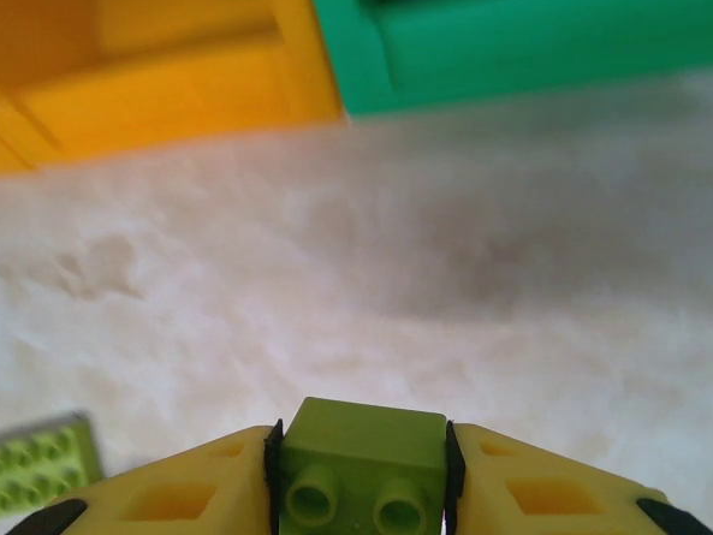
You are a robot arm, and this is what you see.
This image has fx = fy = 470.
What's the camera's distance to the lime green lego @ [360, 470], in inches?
3.2

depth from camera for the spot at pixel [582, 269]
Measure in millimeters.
158

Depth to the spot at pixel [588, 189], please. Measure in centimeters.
15.7

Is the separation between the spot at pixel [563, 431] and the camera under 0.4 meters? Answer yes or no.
Yes.

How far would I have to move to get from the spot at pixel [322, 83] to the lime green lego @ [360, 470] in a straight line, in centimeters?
10.5

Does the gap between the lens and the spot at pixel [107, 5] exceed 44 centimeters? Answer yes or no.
No.

